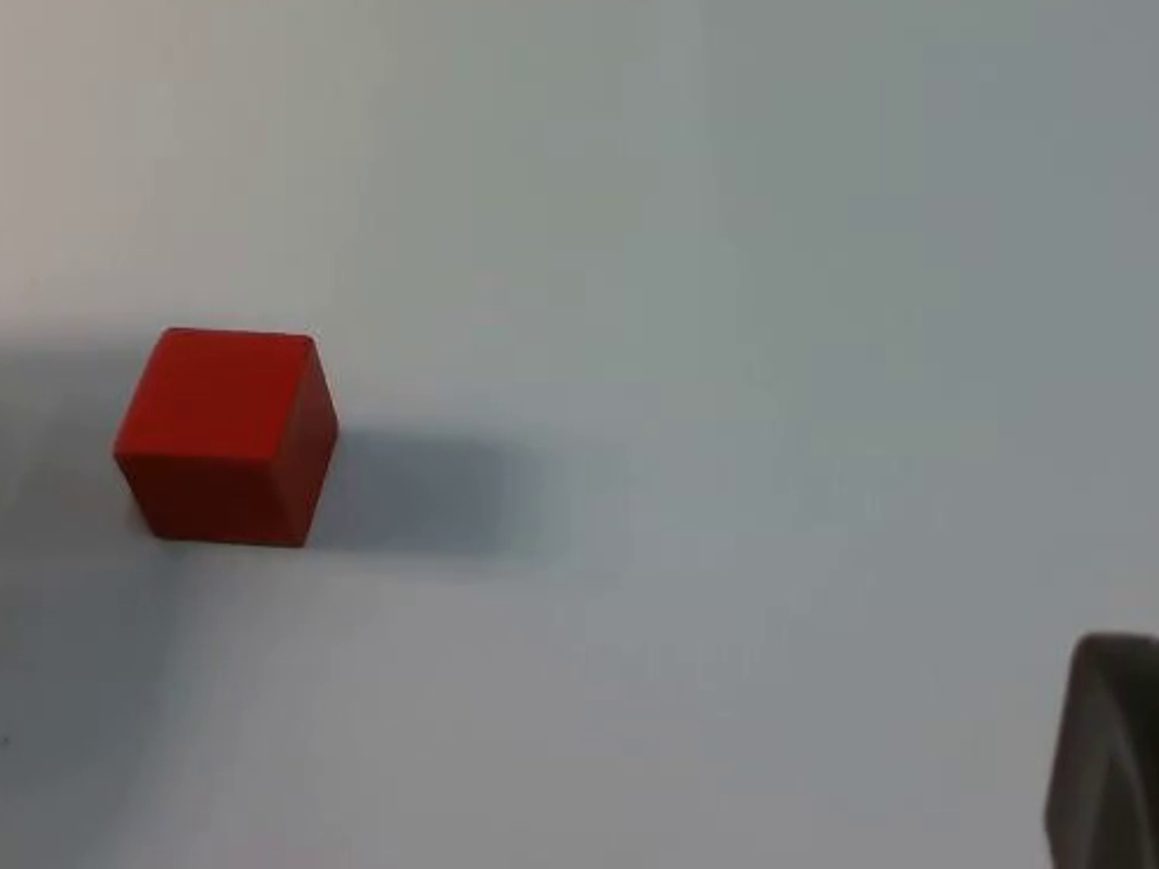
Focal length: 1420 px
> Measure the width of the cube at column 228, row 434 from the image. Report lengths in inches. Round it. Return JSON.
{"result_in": 3}
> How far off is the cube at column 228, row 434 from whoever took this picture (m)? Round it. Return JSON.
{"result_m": 0.43}
